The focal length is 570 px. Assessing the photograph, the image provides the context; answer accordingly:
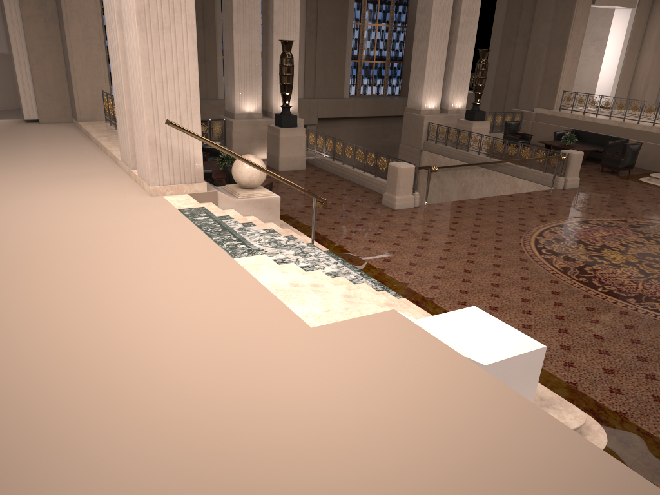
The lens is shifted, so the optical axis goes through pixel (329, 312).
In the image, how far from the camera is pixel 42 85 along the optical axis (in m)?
11.7

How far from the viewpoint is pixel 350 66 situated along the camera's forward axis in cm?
2230

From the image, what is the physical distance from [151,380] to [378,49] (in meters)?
22.9

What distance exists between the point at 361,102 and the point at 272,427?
2173cm

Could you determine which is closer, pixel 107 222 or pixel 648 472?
pixel 648 472

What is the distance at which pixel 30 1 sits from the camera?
11.0 m

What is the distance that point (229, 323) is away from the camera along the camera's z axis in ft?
13.9

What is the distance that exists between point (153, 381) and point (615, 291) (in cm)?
656

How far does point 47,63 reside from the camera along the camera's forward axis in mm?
11555

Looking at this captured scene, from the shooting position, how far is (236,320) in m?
4.29

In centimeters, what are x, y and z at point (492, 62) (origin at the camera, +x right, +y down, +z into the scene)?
(579, -891, 2020)

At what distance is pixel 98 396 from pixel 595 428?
3.99 meters

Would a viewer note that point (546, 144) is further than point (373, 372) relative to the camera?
Yes

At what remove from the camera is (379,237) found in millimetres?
9297

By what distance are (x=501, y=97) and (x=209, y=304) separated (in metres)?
18.7

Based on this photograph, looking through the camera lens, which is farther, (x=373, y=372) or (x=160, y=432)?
(x=373, y=372)

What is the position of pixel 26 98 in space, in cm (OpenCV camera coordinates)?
(-623, -440, 1165)

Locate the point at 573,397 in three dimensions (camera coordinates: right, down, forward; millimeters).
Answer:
(2282, 798, 5312)

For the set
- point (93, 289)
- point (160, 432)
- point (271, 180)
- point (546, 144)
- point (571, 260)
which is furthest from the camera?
point (546, 144)

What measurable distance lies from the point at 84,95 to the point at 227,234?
7565mm

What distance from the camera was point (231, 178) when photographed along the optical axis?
976 centimetres

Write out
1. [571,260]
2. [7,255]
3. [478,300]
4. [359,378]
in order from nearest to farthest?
[359,378] < [7,255] < [478,300] < [571,260]

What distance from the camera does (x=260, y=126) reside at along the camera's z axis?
14086 millimetres
